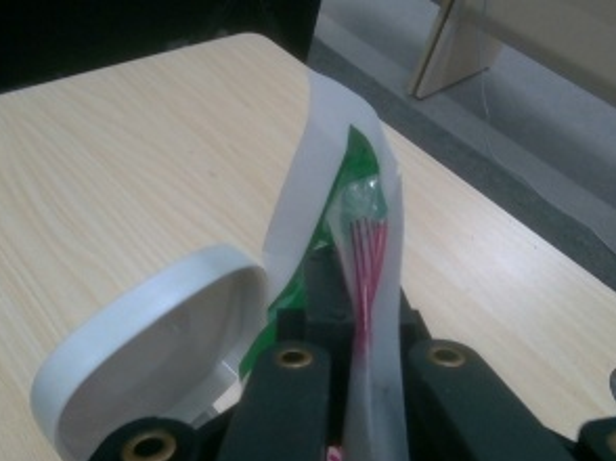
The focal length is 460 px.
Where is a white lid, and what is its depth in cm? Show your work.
Location: (147, 361)
Opposite edges: (44, 434), (262, 288)
Size in the image = √((262 − 44)² + (434 − 288)²) = 262 px
Actual size ≈ 6.8 cm
Distance from the camera = focal length × actual size ÷ size in the image = 460 × 6.8 ÷ 262 = 11.9 cm
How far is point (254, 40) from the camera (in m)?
0.552
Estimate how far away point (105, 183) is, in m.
0.368
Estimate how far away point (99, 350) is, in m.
0.102
